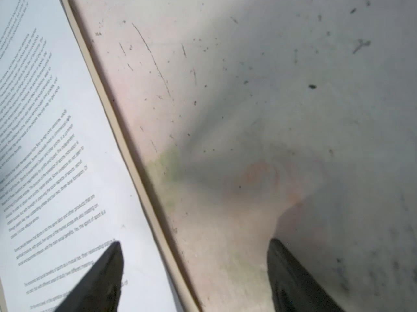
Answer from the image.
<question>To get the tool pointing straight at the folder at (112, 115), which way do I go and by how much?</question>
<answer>0.050 m left; 0.028 m up.</answer>
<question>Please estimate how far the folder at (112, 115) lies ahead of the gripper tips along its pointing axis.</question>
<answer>~0.070 m.</answer>
